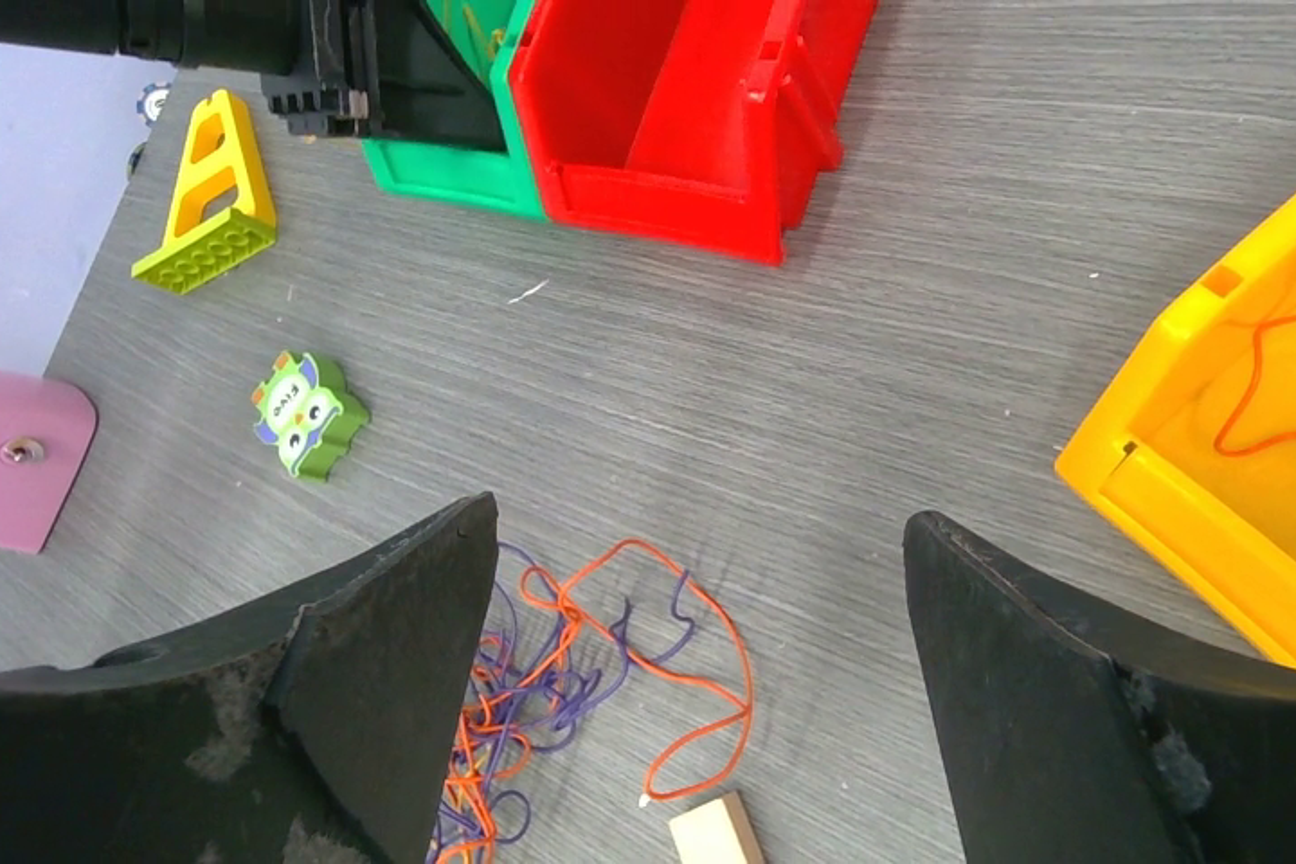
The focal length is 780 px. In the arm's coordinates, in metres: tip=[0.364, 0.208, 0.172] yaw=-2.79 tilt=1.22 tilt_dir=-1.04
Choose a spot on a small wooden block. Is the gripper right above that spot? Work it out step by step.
Small wooden block: pixel (710, 828)
Where the gripper would land: (884, 596)
Gap right in the image: about -0.066 m
Gap up in the image: about -0.080 m
Image right, in the arm's axes = (cos(yaw), sin(yaw)) = (cos(-2.79), sin(-2.79)) = (-0.939, -0.344)
Image up, in the arm's axes = (-sin(yaw), cos(yaw)) = (0.344, -0.939)
Move = gap right * image right + gap up * image up = -0.066 * (-0.939, -0.344) + (-0.080) * (0.344, -0.939) = (0.034, 0.098) m
New position = tip + move = (0.364, 0.208) + (0.034, 0.098) = (0.398, 0.306) m
Length of the move = sqrt(0.034^2 + 0.098^2) = 0.104 m
Lined up (within 0.02 m)? 0.104 >= 0.02, so no
